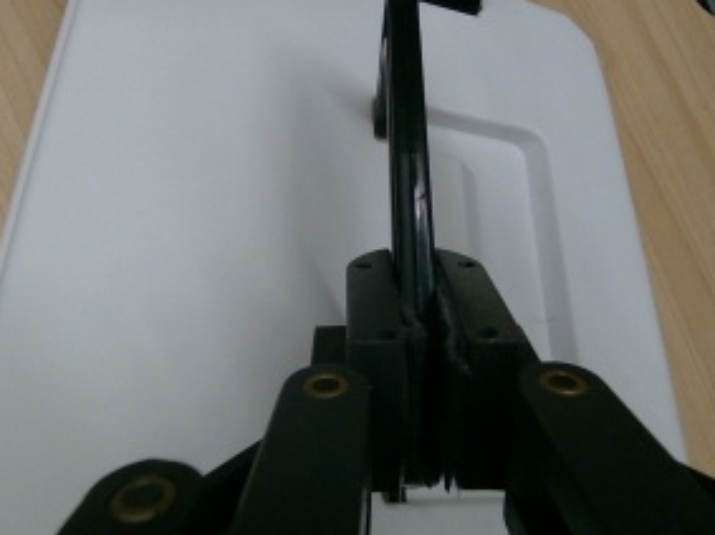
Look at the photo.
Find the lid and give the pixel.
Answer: (210, 208)
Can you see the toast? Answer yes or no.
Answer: no
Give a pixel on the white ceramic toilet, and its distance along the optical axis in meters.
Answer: not visible
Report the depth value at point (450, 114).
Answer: roughly 0.217 m
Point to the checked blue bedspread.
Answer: not in frame
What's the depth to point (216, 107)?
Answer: roughly 0.190 m
